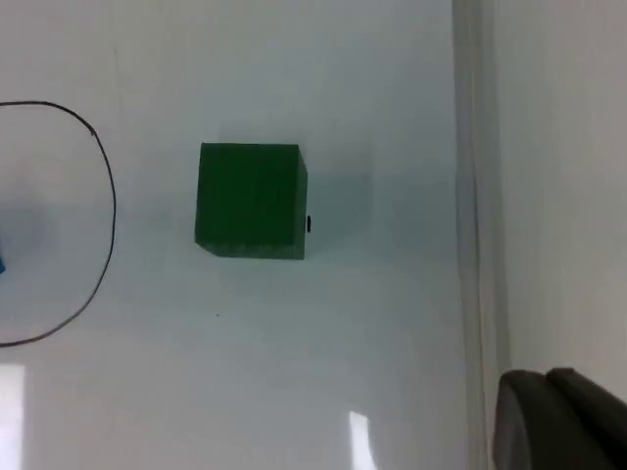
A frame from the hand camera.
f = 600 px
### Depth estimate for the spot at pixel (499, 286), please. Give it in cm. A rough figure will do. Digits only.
31

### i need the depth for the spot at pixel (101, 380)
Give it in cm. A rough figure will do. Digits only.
33

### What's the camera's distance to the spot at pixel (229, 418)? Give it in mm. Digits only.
316

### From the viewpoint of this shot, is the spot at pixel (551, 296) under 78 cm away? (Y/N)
Y

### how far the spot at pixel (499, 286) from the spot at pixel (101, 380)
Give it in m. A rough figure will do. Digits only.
0.22

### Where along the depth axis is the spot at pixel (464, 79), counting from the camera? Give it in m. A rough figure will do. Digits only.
0.33

